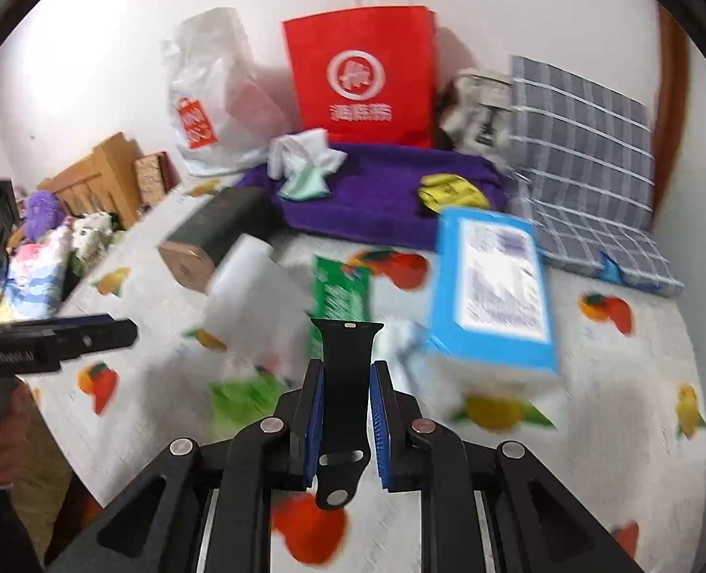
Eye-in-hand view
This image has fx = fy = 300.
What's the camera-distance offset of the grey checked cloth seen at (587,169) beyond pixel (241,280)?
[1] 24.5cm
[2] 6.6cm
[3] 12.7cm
2
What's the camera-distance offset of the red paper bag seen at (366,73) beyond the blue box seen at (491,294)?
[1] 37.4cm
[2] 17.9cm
2
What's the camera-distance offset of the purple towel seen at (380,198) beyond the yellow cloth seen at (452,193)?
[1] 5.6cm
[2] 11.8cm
1
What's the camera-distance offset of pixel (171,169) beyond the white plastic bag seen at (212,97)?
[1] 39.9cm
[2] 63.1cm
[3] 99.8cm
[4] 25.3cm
1
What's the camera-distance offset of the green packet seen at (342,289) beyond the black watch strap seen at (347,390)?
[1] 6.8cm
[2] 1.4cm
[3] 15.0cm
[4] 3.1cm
3
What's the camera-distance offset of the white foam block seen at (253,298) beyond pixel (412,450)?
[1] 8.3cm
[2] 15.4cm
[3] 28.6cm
2
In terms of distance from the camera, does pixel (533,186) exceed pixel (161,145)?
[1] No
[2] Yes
1
